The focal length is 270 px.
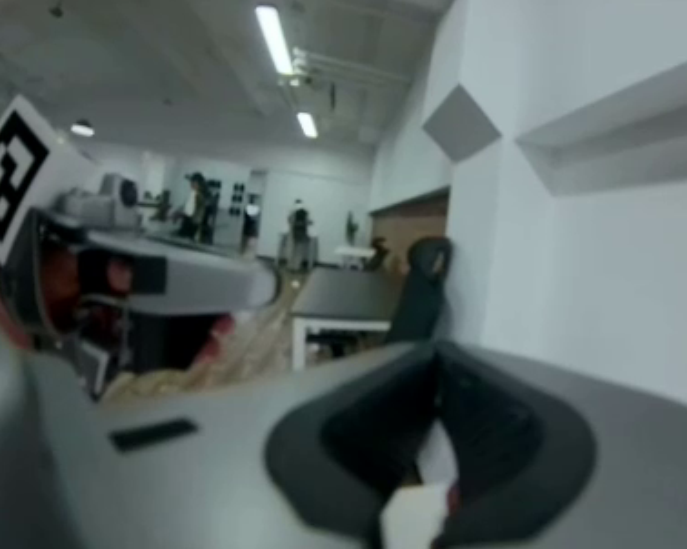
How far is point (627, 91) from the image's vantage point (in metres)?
0.22

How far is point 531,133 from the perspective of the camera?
1.667 ft

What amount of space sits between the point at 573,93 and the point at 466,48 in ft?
1.21

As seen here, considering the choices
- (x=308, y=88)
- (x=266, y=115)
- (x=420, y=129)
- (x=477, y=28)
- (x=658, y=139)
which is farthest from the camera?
(x=266, y=115)

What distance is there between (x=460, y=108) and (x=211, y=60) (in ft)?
16.20

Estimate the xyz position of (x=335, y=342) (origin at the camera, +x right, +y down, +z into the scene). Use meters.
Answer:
(-0.044, 0.322, 1.356)

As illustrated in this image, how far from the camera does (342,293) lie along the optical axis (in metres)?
1.74

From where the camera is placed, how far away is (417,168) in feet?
6.18

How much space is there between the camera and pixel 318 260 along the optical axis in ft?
21.32

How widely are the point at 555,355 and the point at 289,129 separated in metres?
6.67

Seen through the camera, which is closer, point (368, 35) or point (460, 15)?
point (460, 15)

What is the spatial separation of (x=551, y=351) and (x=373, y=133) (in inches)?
212.16

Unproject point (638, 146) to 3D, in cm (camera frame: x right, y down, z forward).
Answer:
(59.5, -24.1, 30.0)

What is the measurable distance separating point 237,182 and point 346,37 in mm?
4594

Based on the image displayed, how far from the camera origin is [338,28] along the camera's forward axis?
219.5cm

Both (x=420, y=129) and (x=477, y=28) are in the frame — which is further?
(x=420, y=129)

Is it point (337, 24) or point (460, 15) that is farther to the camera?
point (337, 24)

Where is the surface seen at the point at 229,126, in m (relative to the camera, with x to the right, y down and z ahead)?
(-2.848, -3.246, 5.960)

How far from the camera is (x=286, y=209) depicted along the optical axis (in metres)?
6.32

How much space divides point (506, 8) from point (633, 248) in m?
0.84

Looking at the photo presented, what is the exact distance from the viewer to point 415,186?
1.90 m

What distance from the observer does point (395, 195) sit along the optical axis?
2.71 meters

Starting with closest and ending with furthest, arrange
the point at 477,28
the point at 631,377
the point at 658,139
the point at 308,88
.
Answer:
the point at 658,139, the point at 631,377, the point at 477,28, the point at 308,88
